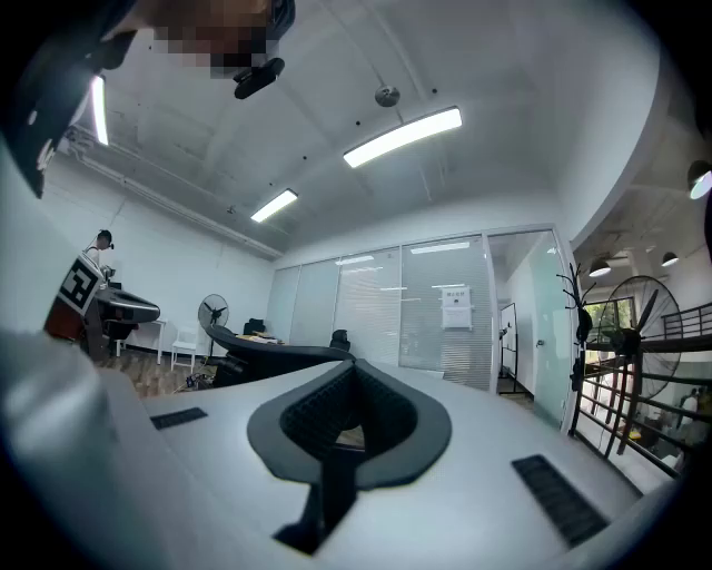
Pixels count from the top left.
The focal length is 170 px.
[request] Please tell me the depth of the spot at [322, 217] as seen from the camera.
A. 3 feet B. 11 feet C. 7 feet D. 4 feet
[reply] B. 11 feet
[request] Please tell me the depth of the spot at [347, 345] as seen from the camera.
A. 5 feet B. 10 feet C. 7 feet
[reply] C. 7 feet
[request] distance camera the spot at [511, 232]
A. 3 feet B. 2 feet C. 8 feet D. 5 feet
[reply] D. 5 feet
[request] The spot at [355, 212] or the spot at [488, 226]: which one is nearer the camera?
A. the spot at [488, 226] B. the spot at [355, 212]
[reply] A. the spot at [488, 226]
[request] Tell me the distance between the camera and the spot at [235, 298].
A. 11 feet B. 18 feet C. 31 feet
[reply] A. 11 feet
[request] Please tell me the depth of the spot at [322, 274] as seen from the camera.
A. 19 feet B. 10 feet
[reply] B. 10 feet
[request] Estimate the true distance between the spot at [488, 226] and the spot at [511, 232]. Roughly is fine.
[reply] 1 foot
